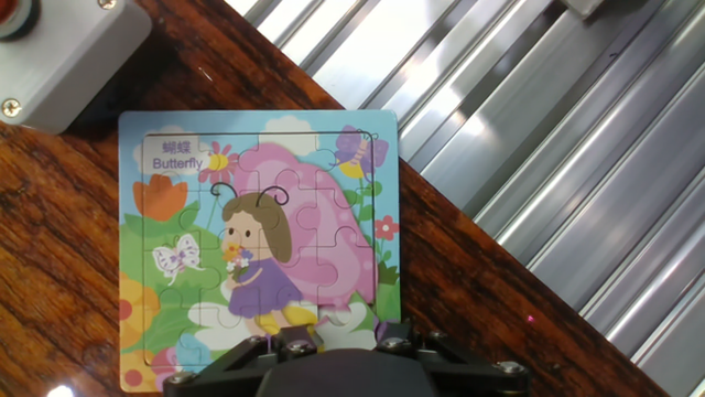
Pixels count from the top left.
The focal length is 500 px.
What's the depth to the surface at <636, 345>?
Approximately 27 centimetres.
Say how far the surface at <551, 351> is from the surface at <462, 184>.
Roughly 10 centimetres in a straight line.
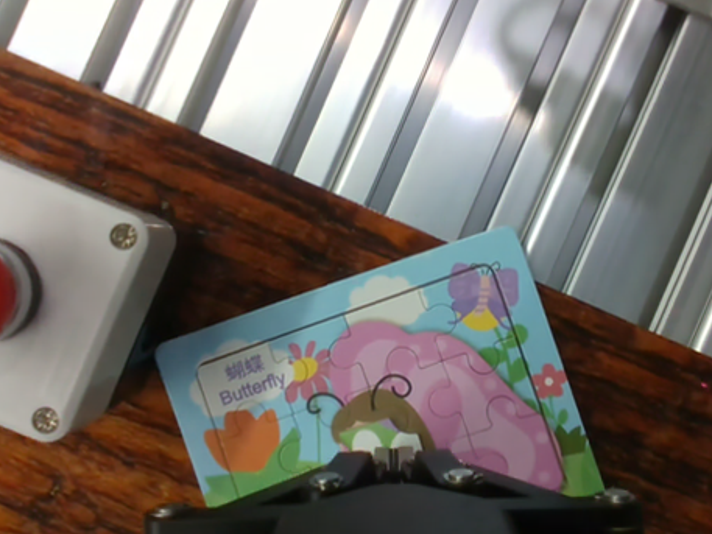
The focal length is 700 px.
What's the depth to the surface at <633, 418>?
Approximately 28 centimetres.
Say how far the surface at <254, 114> is from the surface at <139, 167>.
Roughly 5 centimetres in a straight line.
